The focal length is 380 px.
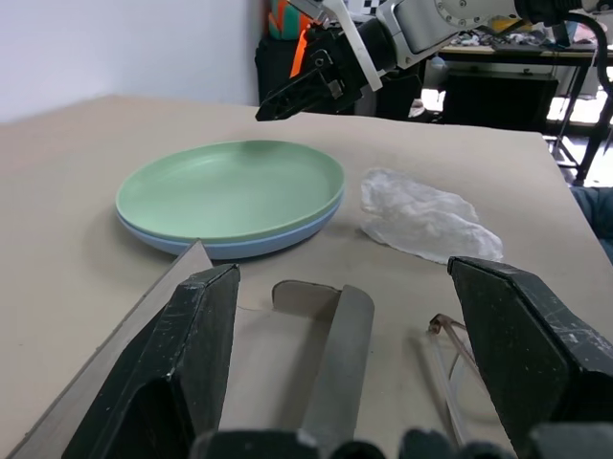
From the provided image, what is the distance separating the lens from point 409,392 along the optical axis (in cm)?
18.2

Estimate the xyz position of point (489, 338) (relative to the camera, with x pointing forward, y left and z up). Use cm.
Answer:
(8.2, -4.1, -2.3)

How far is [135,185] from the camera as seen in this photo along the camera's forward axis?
346 millimetres

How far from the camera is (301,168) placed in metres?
0.378

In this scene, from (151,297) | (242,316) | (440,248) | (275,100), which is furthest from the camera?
(275,100)

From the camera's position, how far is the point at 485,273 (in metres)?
0.086

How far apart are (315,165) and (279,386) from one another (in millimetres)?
240

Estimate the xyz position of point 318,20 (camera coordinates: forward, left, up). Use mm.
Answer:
(324, -12, 185)

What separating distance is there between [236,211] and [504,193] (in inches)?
10.14

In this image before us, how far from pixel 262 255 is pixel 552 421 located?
0.228m

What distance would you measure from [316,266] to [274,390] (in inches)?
4.12

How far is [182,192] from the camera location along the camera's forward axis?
35.1 centimetres

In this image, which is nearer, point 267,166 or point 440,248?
point 440,248

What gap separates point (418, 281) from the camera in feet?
0.829

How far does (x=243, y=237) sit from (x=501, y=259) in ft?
0.598

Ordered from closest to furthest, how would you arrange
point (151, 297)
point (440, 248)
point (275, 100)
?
point (151, 297) < point (440, 248) < point (275, 100)

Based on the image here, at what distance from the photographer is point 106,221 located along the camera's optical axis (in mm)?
322

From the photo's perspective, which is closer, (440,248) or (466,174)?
(440,248)

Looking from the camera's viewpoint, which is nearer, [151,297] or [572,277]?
[151,297]

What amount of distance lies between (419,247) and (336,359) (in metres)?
0.146

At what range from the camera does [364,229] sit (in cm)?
30.6

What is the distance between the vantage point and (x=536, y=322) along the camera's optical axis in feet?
0.219

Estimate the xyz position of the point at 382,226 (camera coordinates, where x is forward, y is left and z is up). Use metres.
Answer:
(0.304, -0.063, 0.006)
